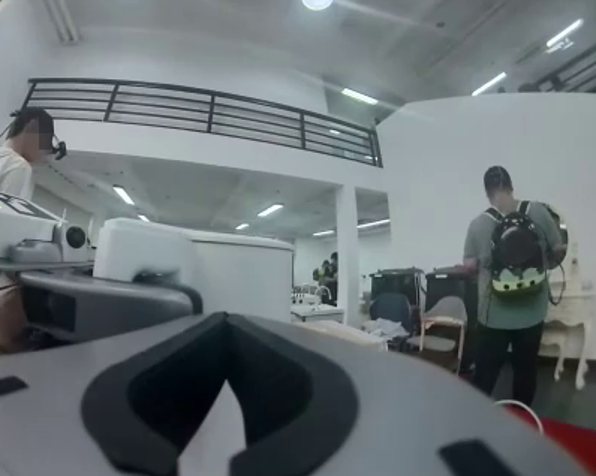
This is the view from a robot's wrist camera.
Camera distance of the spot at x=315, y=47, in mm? around 3219 millimetres
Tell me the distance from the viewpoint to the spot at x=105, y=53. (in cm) around 187.7 centimetres
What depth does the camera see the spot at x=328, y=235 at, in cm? around 546.0 centimetres
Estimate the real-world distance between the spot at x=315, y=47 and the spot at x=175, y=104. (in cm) around 266.9 centimetres
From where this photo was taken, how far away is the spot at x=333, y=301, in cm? around 370.6 centimetres
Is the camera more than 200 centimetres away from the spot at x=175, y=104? yes
